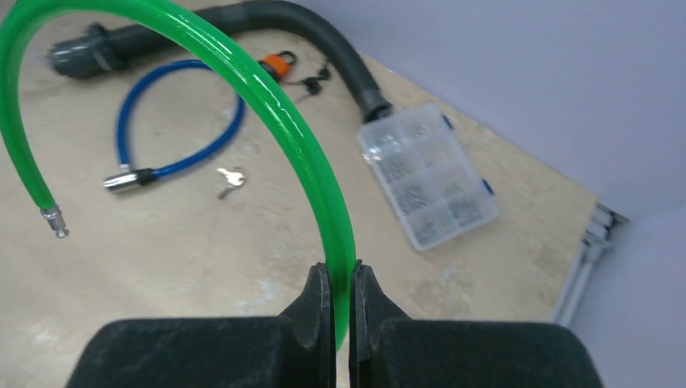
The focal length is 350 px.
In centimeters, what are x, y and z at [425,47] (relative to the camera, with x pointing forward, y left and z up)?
(54.6, -11.9, 23.5)

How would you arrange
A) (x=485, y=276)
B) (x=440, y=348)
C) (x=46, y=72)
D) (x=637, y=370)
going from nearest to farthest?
(x=440, y=348)
(x=637, y=370)
(x=485, y=276)
(x=46, y=72)

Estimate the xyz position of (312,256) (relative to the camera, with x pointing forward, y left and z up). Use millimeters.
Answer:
(491, 51, -82)

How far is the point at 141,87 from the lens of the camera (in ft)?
1.815

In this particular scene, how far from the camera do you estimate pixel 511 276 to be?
509 millimetres

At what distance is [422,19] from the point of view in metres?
0.511

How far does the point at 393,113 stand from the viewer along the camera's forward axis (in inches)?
23.15

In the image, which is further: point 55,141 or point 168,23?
point 55,141

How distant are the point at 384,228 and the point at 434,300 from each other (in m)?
0.121

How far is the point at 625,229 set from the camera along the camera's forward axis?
0.565 meters

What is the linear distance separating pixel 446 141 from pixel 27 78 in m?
0.660

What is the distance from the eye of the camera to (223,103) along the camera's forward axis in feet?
1.848

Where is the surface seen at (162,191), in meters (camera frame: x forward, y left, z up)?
(0.502, 0.269, 0.010)

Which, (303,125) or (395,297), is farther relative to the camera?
(395,297)

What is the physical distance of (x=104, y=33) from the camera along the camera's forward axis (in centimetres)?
52.5

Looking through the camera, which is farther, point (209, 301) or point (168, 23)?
point (209, 301)

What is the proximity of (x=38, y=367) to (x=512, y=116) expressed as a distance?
72.0cm

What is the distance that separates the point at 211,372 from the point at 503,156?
0.617 m

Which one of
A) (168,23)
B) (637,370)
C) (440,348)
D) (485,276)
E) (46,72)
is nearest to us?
(440,348)

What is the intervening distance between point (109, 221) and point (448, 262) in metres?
0.479

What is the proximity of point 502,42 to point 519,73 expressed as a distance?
0.051 m

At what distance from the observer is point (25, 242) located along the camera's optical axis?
460 millimetres

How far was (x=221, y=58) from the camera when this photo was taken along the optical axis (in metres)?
0.117
